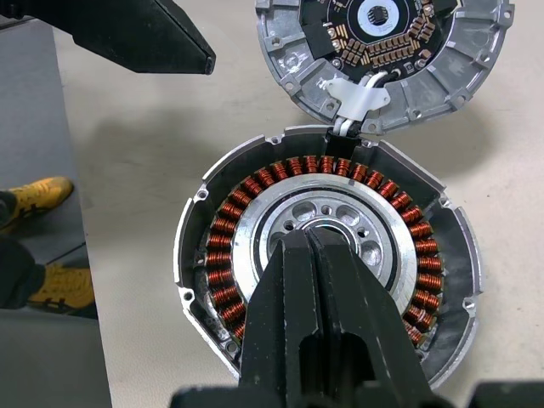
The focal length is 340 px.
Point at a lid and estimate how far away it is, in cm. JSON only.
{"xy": [433, 48], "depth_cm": 12.6}
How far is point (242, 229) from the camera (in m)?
0.11
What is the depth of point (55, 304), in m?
0.71
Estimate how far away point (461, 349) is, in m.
0.09
